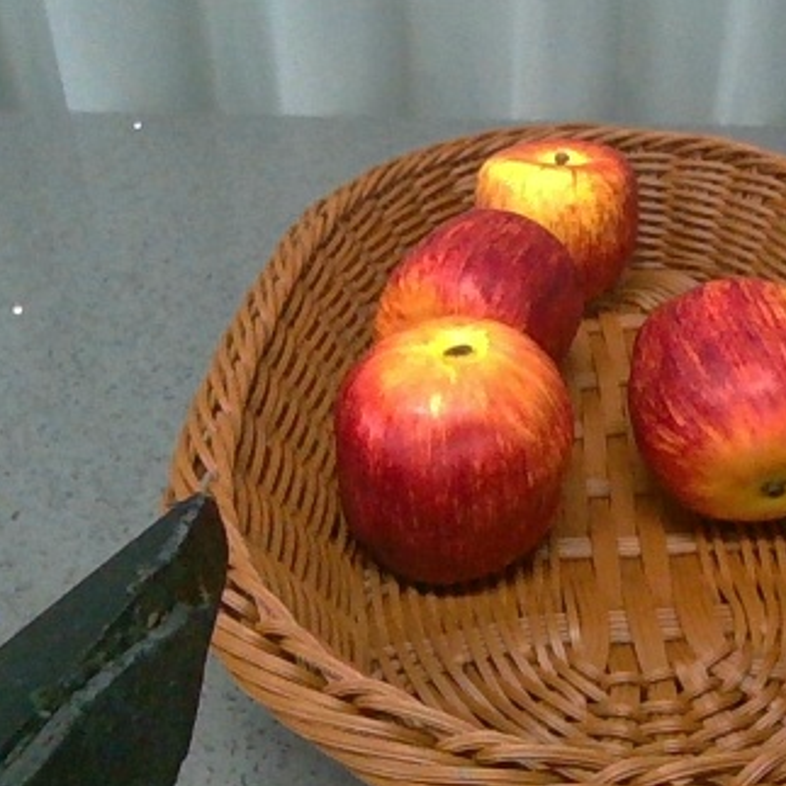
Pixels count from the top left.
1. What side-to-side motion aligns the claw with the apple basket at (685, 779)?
Approximately 0.017 metres to the right.
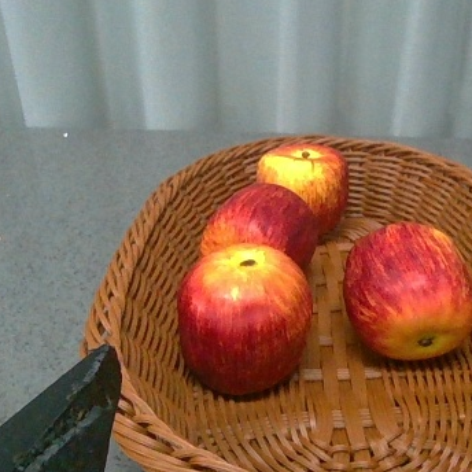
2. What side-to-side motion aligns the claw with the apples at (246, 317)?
Approximately 0.029 metres to the left.
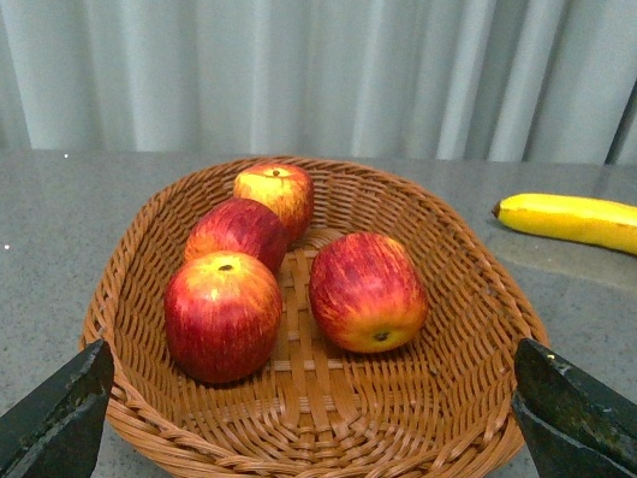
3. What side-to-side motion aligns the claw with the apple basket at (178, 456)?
Approximately 0.039 metres to the left.
